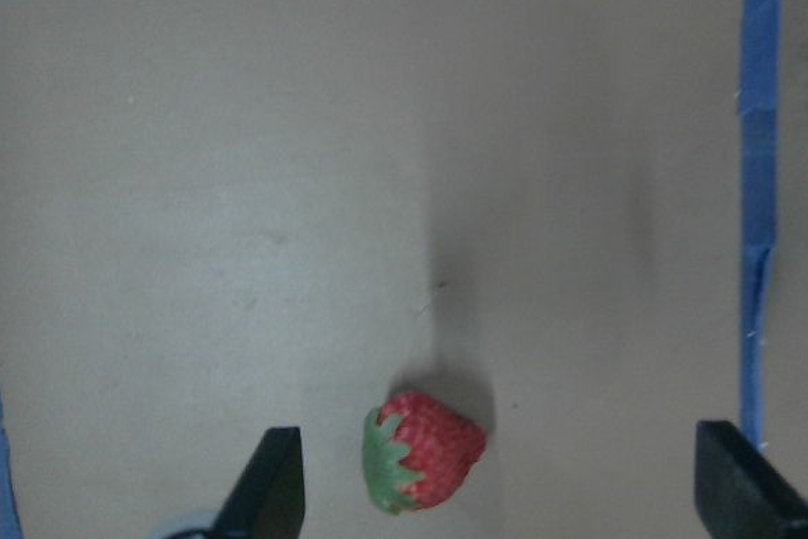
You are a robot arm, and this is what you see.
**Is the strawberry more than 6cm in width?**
no

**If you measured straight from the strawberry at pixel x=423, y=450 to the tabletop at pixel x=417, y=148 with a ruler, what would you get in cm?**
approx. 8.5cm

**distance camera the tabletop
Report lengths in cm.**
approx. 19.0cm

